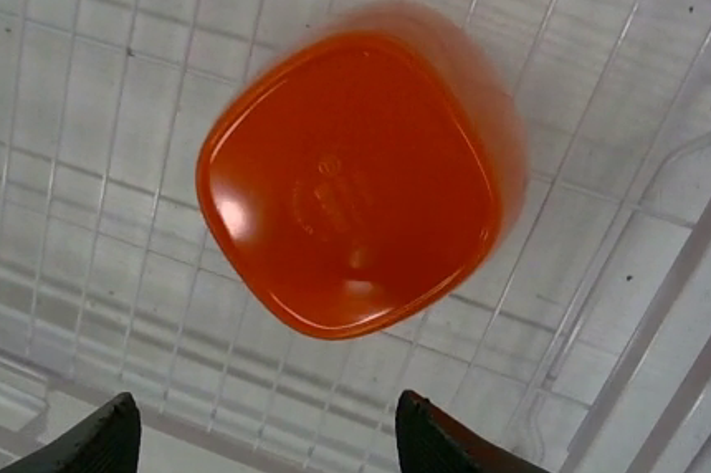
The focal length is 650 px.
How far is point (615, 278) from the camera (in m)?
0.29
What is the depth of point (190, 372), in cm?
37.1
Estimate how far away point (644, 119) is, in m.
0.27
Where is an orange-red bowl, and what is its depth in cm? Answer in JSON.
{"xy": [349, 187], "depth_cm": 18.8}
